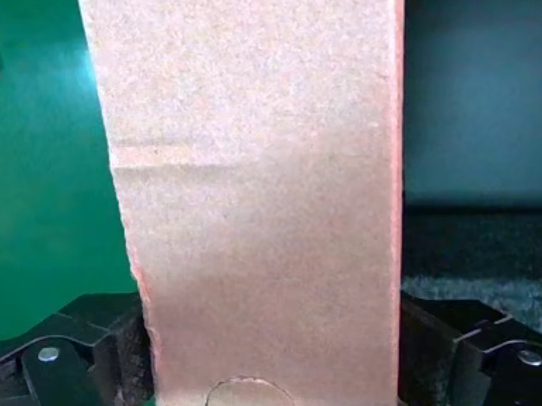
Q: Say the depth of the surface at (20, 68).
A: 922 millimetres.
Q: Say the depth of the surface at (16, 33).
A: 896 millimetres.
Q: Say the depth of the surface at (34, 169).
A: 1004 millimetres.
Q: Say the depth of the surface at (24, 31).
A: 891 millimetres.
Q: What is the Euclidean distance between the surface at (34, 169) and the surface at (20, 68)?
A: 169 millimetres.
